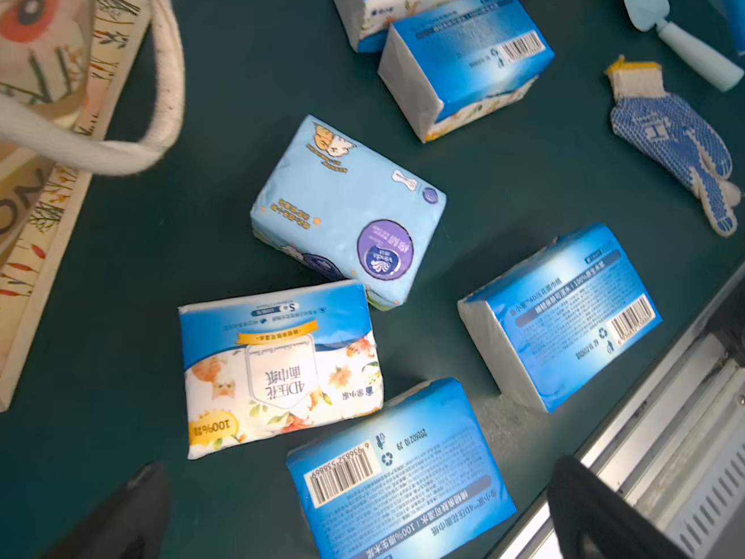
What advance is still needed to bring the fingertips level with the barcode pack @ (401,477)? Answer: Around 9.2 cm to go.
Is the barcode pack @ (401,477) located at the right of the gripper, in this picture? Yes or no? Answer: yes
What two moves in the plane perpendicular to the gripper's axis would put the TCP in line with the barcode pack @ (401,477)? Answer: The gripper should go 2.7 cm right and 14.9 cm down.
